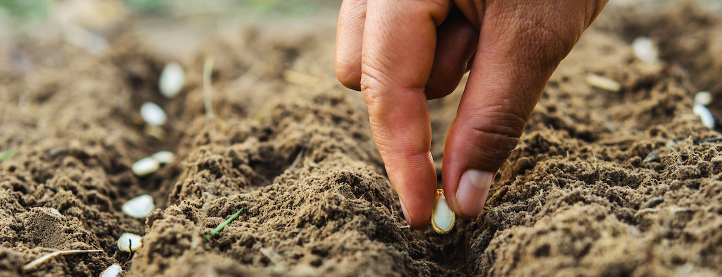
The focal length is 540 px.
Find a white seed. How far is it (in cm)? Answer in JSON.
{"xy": [441, 214], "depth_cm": 19.9}
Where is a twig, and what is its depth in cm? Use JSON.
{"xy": [53, 255], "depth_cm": 17.6}
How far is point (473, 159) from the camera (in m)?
0.187
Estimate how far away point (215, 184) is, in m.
0.213
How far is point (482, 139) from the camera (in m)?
0.183
